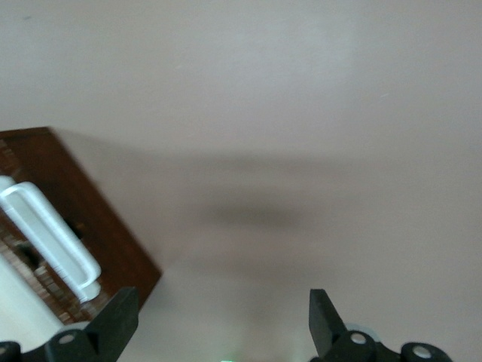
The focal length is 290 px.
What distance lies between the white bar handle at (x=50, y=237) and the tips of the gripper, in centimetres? approx. 34.6 centimetres
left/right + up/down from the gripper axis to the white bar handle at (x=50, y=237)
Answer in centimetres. left by 25.2 centimetres and down by 5.8 centimetres
